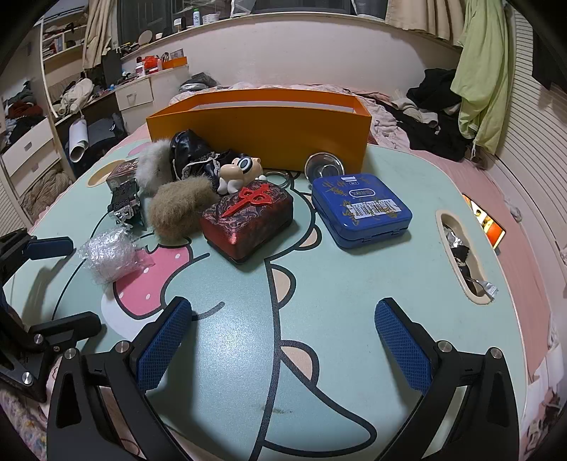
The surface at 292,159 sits 202 millimetres from the camera.
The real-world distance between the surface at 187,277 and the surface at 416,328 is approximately 131 millimetres.
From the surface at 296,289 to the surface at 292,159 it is 132 millimetres.
